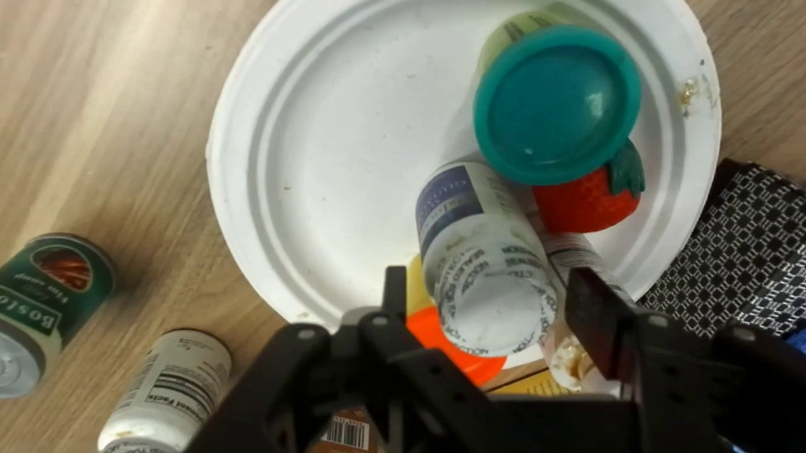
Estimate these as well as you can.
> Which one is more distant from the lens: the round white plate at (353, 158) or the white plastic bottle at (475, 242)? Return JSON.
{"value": "round white plate"}
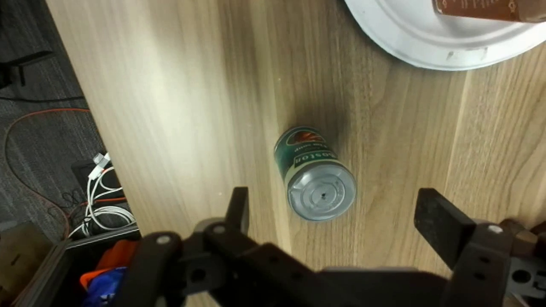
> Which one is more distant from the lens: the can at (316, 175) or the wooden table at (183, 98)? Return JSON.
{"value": "wooden table"}
